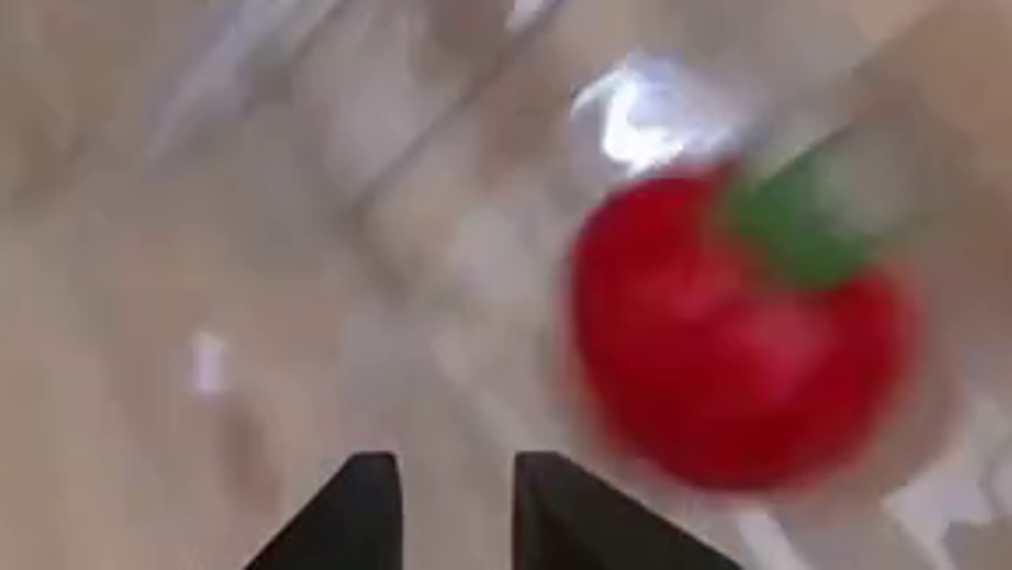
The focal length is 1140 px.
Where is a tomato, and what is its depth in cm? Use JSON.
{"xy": [740, 361], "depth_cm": 22.3}
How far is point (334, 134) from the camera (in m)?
0.356
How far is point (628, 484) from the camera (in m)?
0.280
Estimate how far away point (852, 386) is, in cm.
22.0
